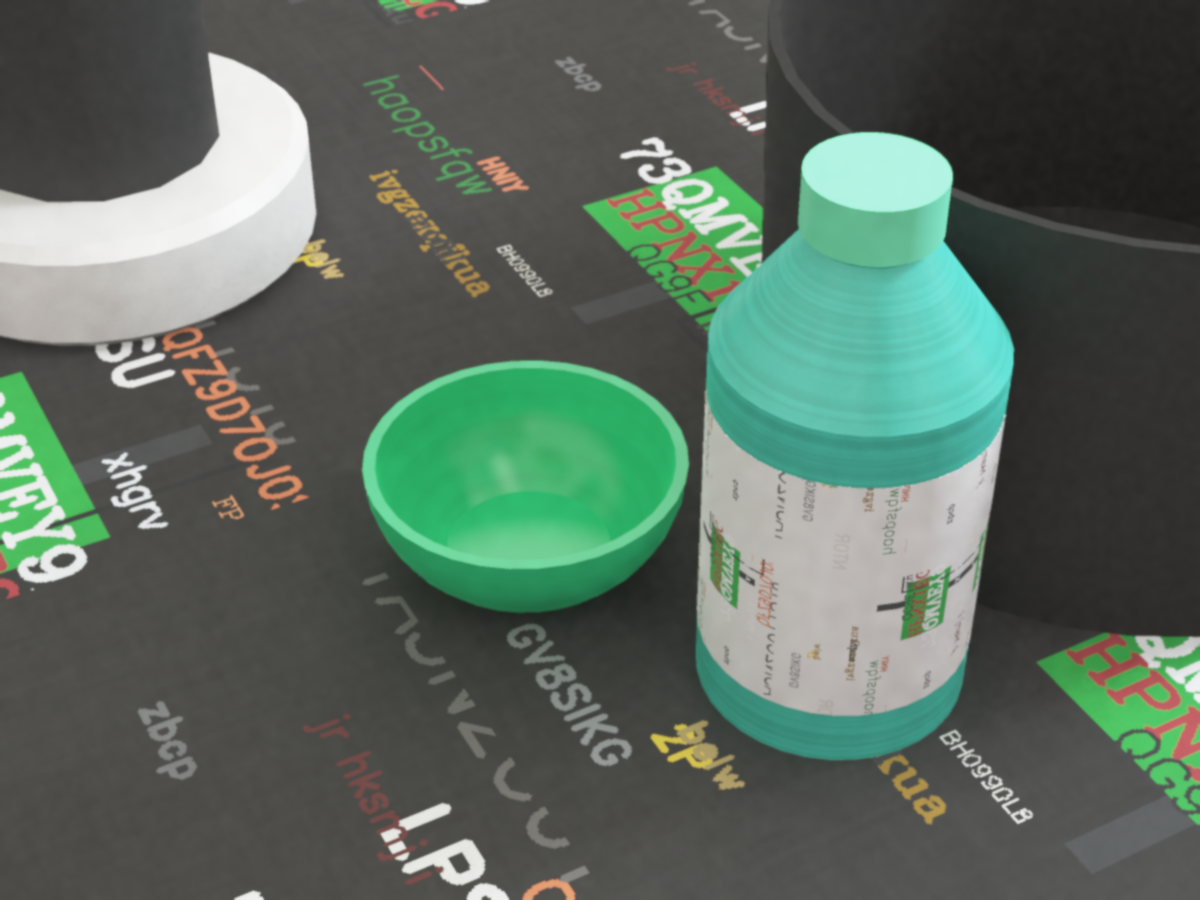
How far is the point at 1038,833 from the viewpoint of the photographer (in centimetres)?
45.3

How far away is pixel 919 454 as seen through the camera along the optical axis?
41.4cm

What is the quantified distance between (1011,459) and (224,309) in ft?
0.811

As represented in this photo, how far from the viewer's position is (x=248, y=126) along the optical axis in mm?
625

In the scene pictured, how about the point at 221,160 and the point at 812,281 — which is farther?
the point at 221,160

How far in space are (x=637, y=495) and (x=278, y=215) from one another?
0.156m

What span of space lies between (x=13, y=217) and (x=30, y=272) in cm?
2.1

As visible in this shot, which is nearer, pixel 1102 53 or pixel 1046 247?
pixel 1046 247

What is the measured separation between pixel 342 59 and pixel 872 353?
1.229ft

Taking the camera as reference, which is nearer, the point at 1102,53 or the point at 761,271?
the point at 761,271

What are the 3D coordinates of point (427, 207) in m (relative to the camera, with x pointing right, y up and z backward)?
(-0.056, 0.078, -0.654)

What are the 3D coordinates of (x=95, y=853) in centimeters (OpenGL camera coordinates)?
(-11.2, -9.0, -44.9)

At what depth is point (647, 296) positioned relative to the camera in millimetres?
615

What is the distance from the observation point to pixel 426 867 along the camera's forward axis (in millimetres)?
446

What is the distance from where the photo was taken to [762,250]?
1.807ft

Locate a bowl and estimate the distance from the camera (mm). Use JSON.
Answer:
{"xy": [526, 482], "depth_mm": 539}

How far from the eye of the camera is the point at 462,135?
2.259 feet

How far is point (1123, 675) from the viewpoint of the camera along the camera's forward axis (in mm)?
491
